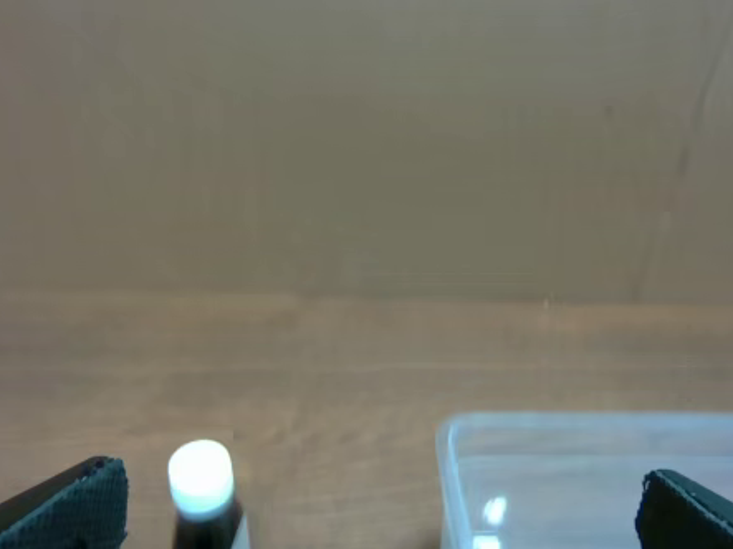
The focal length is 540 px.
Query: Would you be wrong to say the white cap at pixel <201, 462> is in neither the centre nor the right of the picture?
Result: No
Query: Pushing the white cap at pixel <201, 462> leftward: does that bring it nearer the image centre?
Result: No
